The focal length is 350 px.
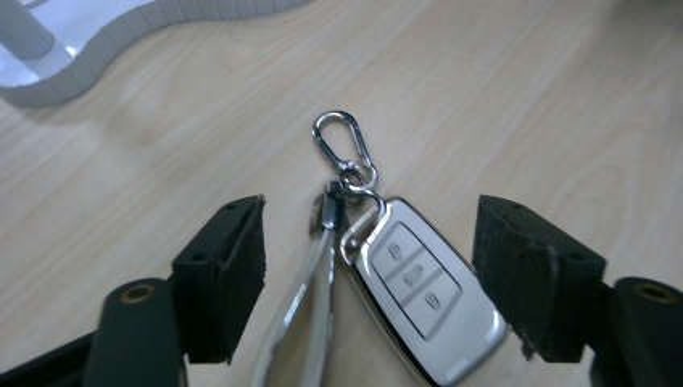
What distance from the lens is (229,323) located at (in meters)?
0.072

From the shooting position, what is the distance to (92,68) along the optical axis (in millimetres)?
182

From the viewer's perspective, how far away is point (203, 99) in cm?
18.0

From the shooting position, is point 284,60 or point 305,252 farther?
point 284,60

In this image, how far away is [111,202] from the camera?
15.8cm

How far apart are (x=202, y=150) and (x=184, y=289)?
0.378ft

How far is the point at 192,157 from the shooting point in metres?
0.167

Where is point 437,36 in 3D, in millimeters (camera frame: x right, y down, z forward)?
(54, -89, 197)

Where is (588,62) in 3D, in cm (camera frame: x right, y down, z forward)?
(13.6, -7.2, 19.0)

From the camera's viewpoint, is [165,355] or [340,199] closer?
[165,355]

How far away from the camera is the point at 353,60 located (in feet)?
0.623

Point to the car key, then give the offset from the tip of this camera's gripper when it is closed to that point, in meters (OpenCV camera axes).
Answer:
(422, 291), offset (0.020, 0.028, 0.013)

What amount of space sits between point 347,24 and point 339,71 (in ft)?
0.114

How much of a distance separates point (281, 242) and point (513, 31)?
0.575ft

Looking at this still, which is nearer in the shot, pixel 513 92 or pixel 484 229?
pixel 484 229

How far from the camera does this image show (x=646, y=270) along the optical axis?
0.479ft

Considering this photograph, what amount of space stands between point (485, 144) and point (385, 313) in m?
0.097

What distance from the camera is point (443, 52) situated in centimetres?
19.2
